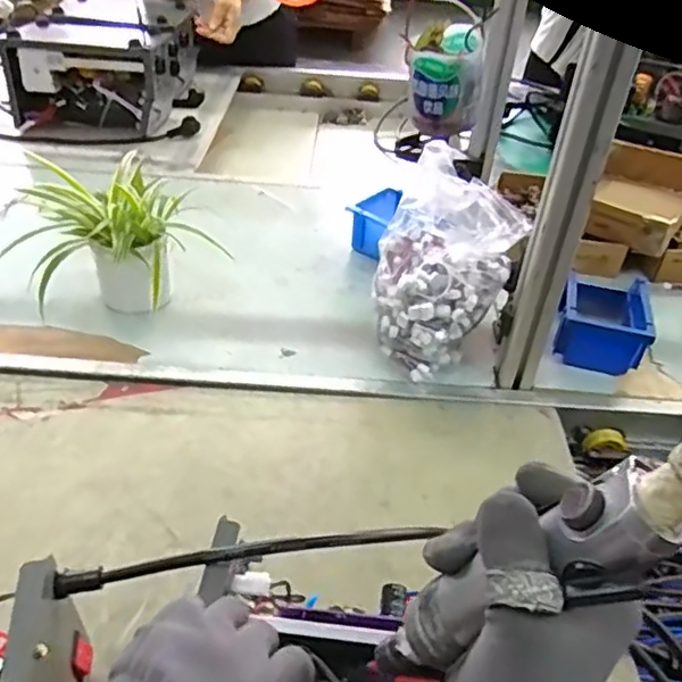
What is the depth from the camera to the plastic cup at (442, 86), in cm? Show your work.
Edge pixels: (446, 26), (446, 137)
Actual size across the view ≈ 9.3 cm
Size in the image = 137 − 26 = 111 px
Focal length ≈ 670 px
Distance from the camera = focal length × actual size / size in the image = 670 × 9.3 / 111 = 56.1 cm
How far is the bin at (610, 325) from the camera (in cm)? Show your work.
Edge pixels: (554, 335), (655, 335)
Actual size across the view ≈ 12.7 cm
Size in the image = 655 − 554 = 101 px
Distance from the camera = focal length × actual size / size in the image = 670 × 12.7 / 101 = 84.2 cm
